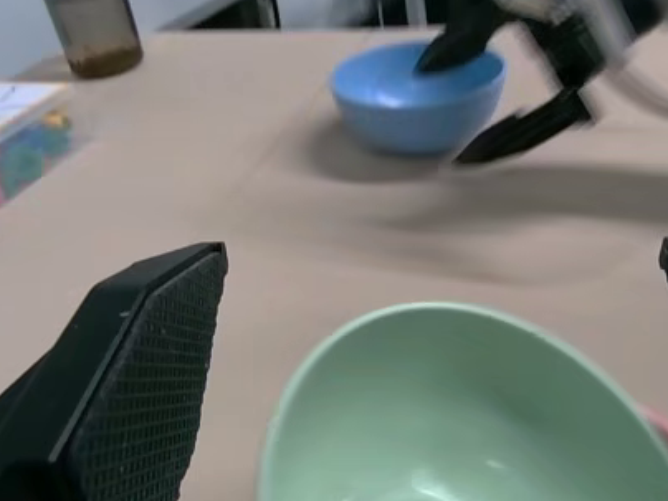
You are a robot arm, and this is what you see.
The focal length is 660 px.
### Need to know how much deeper point column 480, row 318 is than point column 190, row 326. Tell me briefly.
Around 12.7 centimeters deeper.

### Need to know how much deeper point column 25, row 167 is than point column 424, row 257. Tell me briefly.
Around 17.3 centimeters deeper.

### Need to know how much deeper point column 343, row 146 is than point column 579, row 106. Tell me briefly.
Around 16.3 centimeters deeper.

### Along the viewing direction, how far away is point column 17, row 98? Answer in a sentence.
It's 57.2 centimeters away.

### Please estimate how far point column 480, row 318 lies from point column 17, row 98. Answer in a sentence.
The distance is about 50.1 centimeters.

### how far apart point column 579, row 106 and point column 25, row 167
Tell me briefly.
Close to 43.9 centimeters.

